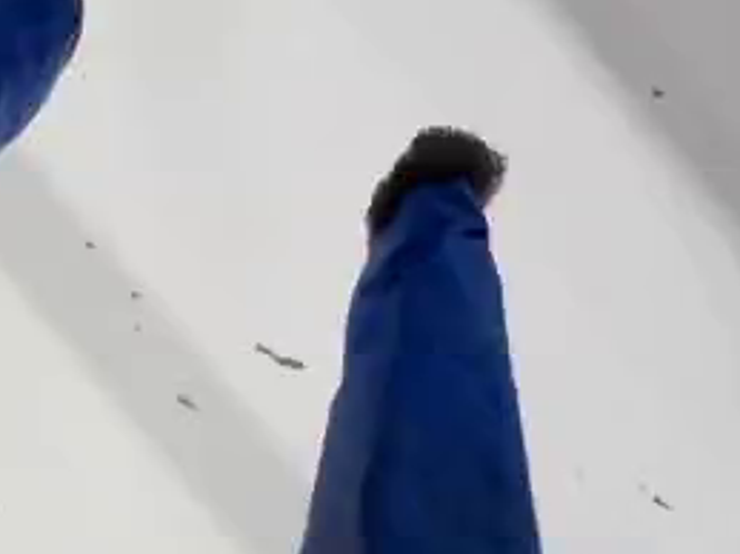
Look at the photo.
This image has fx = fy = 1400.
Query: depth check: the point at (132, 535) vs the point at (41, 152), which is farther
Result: the point at (132, 535)
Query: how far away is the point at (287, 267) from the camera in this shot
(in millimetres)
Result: roughly 268 mm
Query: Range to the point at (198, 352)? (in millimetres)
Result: roughly 294 mm
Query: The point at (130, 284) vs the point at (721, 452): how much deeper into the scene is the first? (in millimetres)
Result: roughly 40 mm
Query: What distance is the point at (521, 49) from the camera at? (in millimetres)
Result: roughly 218 mm
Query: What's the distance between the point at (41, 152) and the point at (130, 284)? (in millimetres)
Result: roughly 33 mm
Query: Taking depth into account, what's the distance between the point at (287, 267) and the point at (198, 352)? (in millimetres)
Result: roughly 37 mm
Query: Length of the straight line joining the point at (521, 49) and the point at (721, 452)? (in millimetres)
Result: roughly 84 mm
